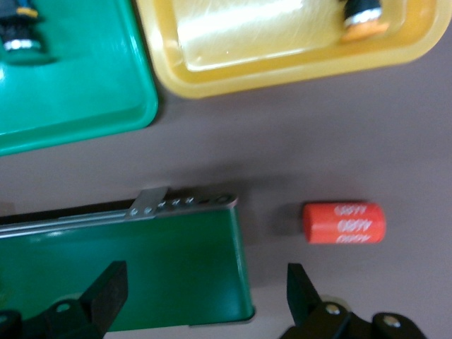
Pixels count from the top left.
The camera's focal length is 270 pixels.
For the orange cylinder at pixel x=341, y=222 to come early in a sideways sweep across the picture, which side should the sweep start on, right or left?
right
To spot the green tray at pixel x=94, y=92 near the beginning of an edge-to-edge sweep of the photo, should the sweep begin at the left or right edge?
left
